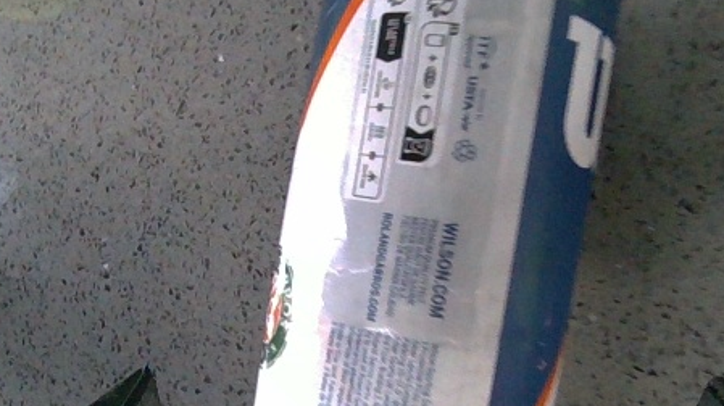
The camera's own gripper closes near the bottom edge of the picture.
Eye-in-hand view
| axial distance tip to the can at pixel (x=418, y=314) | 0.03m. |
